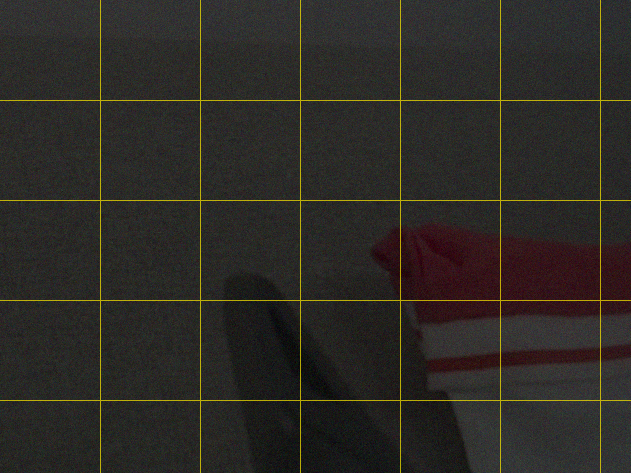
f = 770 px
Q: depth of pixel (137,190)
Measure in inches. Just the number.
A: 11.4
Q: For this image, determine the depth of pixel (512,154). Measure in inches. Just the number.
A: 14.4
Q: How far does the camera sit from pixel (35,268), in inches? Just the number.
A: 9.6
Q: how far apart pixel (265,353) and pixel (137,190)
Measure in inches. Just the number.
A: 8.2
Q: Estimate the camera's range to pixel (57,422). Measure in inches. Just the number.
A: 8.0
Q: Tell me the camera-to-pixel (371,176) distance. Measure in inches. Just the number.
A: 12.9
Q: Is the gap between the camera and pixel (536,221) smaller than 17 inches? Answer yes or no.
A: Yes
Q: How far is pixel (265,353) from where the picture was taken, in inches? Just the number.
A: 3.7
